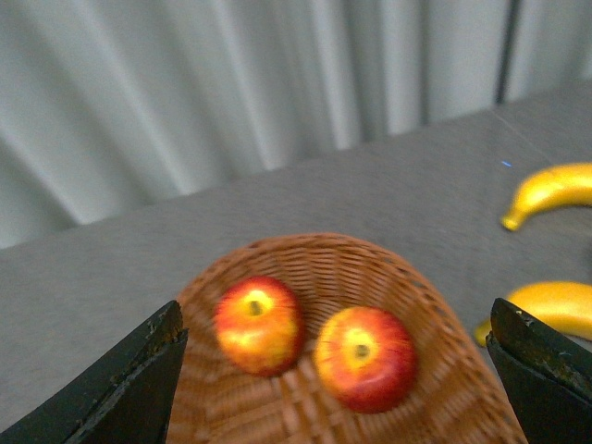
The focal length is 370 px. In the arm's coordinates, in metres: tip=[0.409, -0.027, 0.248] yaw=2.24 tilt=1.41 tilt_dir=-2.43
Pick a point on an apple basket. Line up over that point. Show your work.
Apple basket: at (457, 402)
Spot straight below the gripper: below the image
Error right in the image ≈ 0.056 m
Error up in the image ≈ 0.044 m
Image right, in the arm's axes = (cos(yaw), sin(yaw)) = (cos(2.24), sin(2.24)) = (-0.620, 0.784)
Image up, in the arm's axes = (-sin(yaw), cos(yaw)) = (-0.784, -0.620)
Move = error right * image right + error up * image up = 0.056 * (-0.620, 0.784) + 0.044 * (-0.784, -0.620) = (-0.069, 0.017) m
New position = tip + move = (0.409, -0.027) + (-0.069, 0.017) = (0.340, -0.010) m
Distance to move = sqrt((-0.069)^2 + 0.017^2) = 0.071 m
Lined up to begin with (within 0.02 m)? 0.071 >= 0.02, so no
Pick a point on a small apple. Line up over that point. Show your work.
Small apple: at (364, 356)
Spot straight below the gripper: below the image
Error right in the image ≈ 0.004 m
Error up in the image ≈ 0.066 m
Image right, in the arm's axes = (cos(yaw), sin(yaw)) = (cos(2.24), sin(2.24)) = (-0.620, 0.784)
Image up, in the arm's axes = (-sin(yaw), cos(yaw)) = (-0.784, -0.620)
Move = error right * image right + error up * image up = 0.004 * (-0.620, 0.784) + 0.066 * (-0.784, -0.620) = (-0.054, -0.038) m
New position = tip + move = (0.409, -0.027) + (-0.054, -0.038) = (0.355, -0.065) m
Distance to move = sqrt((-0.054)^2 + (-0.038)^2) = 0.066 m
Lined up to begin with (within 0.02 m)? 0.066 >= 0.02, so no
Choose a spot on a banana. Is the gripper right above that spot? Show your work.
Banana: at (560, 185)
Spot straight below the gripper: below the image
Error right in the image ≈ 0.219 m
Error up in the image ≈ 0.241 m
Image right, in the arm's axes = (cos(yaw), sin(yaw)) = (cos(2.24), sin(2.24)) = (-0.620, 0.784)
Image up, in the arm's axes = (-sin(yaw), cos(yaw)) = (-0.784, -0.620)
Move = error right * image right + error up * image up = 0.219 * (-0.620, 0.784) + 0.241 * (-0.784, -0.620) = (-0.325, 0.022) m
New position = tip + move = (0.409, -0.027) + (-0.325, 0.022) = (0.084, -0.005) m
Distance to move = sqrt((-0.325)^2 + 0.022^2) = 0.326 m
Lined up (within 0.02 m)? 0.326 >= 0.02, so no
